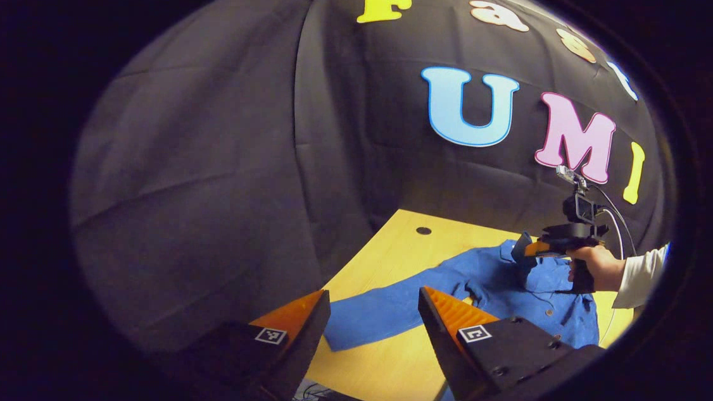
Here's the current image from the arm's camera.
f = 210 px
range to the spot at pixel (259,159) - 53 cm.
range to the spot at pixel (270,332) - 7 cm.
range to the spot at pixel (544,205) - 51 cm.
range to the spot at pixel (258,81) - 45 cm.
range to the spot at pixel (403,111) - 61 cm.
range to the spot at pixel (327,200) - 77 cm.
